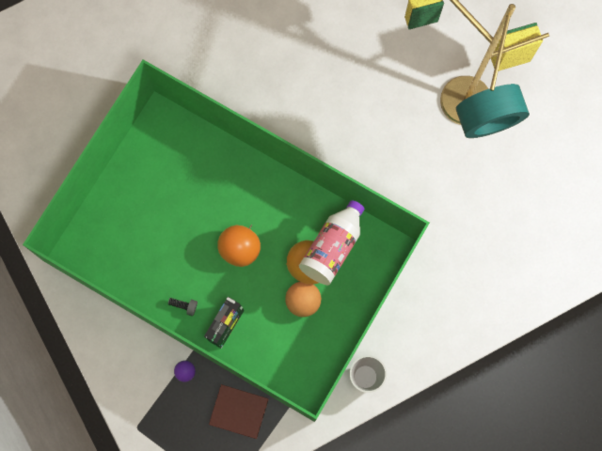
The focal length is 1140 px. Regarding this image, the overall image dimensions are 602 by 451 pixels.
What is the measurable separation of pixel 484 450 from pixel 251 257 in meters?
1.178

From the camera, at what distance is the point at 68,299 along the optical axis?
85.03 inches

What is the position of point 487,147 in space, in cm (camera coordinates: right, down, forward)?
(36.5, -15.3, 222.6)

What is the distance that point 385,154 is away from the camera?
222.1cm

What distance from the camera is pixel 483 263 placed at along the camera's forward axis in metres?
2.180

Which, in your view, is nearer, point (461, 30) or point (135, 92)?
point (135, 92)

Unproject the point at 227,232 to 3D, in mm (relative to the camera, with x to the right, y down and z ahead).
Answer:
(-137, 13, 2116)

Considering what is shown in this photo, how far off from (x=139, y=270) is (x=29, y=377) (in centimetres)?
59.4

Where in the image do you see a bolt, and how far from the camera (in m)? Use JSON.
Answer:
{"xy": [184, 305], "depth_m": 2.135}

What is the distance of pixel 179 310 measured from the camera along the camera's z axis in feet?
7.067

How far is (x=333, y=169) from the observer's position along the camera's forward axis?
6.690 ft

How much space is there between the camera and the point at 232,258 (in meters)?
2.109

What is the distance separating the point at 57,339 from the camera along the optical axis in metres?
3.045

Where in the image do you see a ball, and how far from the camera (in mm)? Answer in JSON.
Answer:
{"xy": [184, 371], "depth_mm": 2095}

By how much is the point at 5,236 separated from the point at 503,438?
56.84 inches

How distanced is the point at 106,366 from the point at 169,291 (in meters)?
0.183

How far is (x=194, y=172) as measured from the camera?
2.208m
